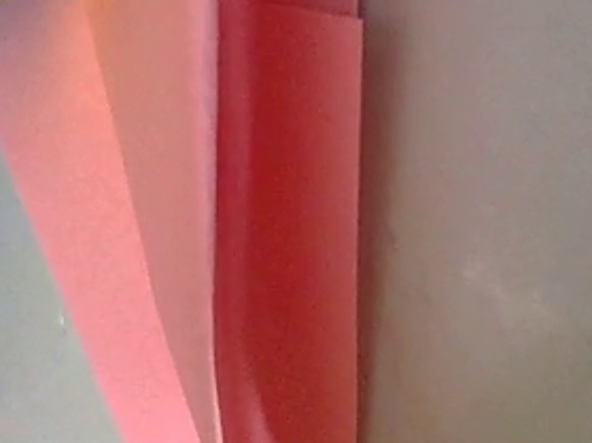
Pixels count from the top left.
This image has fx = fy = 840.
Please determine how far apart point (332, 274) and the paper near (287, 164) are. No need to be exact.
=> I'd say 1cm.
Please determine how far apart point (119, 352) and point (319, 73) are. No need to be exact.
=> I'd say 6cm.
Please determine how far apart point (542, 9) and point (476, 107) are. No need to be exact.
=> I'd say 1cm.
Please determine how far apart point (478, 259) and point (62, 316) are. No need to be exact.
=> I'd say 8cm.
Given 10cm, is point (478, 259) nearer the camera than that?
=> yes
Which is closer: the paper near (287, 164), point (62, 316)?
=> The paper near (287, 164), by the look of it.
